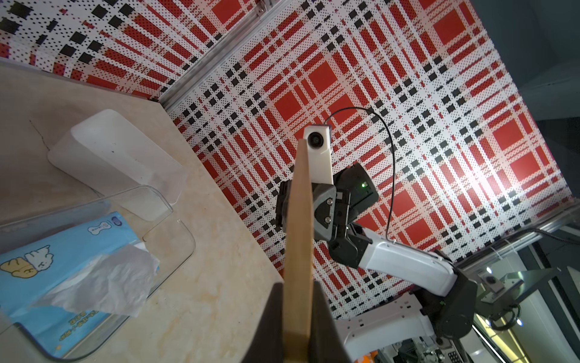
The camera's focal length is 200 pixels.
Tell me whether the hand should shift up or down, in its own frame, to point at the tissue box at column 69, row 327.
down
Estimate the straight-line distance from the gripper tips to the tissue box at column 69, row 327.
24.2 centimeters
